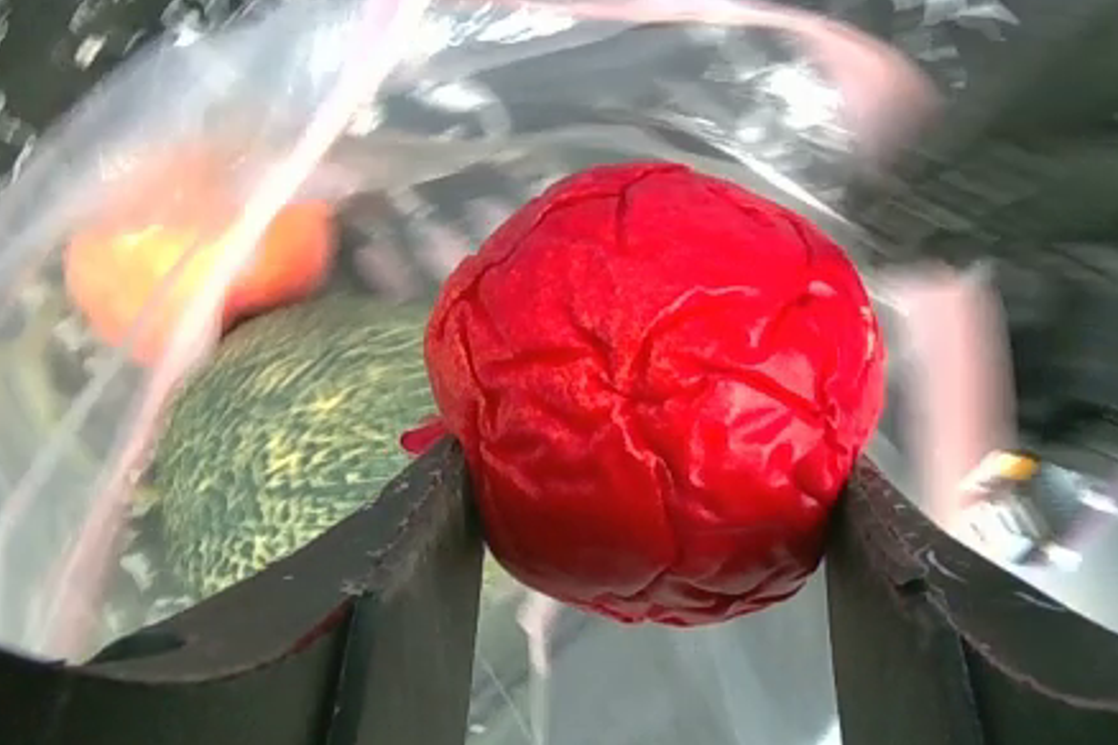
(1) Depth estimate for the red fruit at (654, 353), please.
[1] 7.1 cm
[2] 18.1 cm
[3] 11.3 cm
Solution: 3
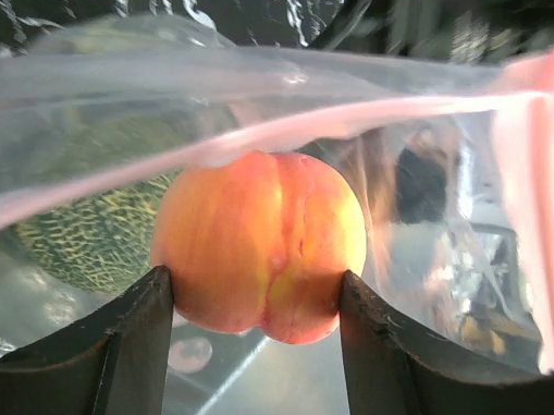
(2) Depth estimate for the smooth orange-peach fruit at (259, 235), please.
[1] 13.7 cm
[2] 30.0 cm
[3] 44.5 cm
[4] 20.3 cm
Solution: 1
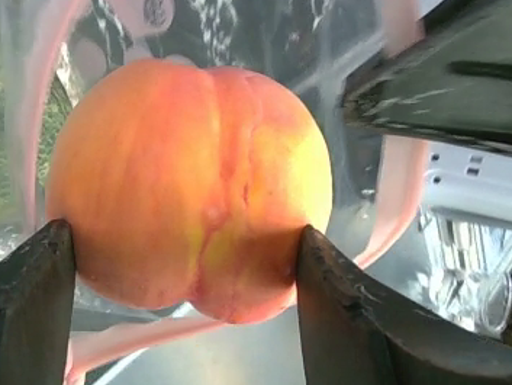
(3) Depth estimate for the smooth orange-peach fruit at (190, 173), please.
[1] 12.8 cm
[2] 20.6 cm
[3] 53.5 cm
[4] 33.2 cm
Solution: 1
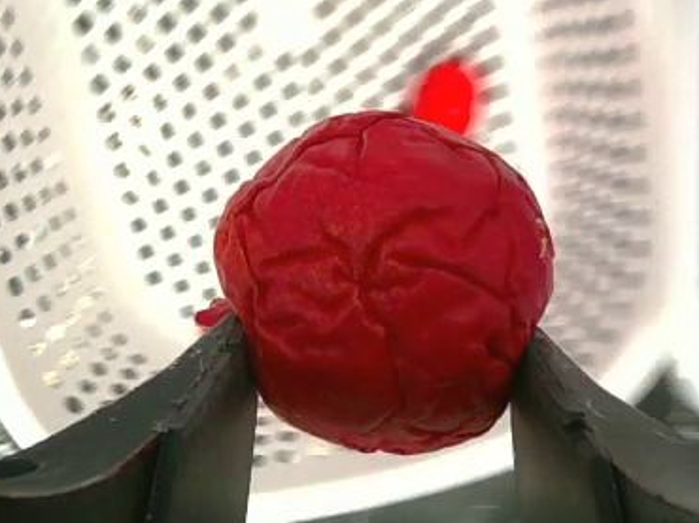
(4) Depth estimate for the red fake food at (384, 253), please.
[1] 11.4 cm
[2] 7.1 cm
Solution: 1
